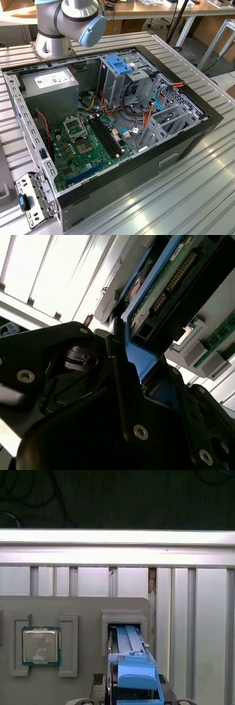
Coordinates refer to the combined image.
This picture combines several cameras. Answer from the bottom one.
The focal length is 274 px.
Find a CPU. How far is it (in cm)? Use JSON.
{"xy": [41, 646], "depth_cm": 25.7}
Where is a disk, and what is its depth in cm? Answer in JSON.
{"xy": [129, 641], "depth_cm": 18.4}
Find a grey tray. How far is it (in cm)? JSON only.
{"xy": [81, 611], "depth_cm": 26.8}
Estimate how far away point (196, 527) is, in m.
1.11
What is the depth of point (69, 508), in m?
1.10
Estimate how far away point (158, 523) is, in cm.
110.4
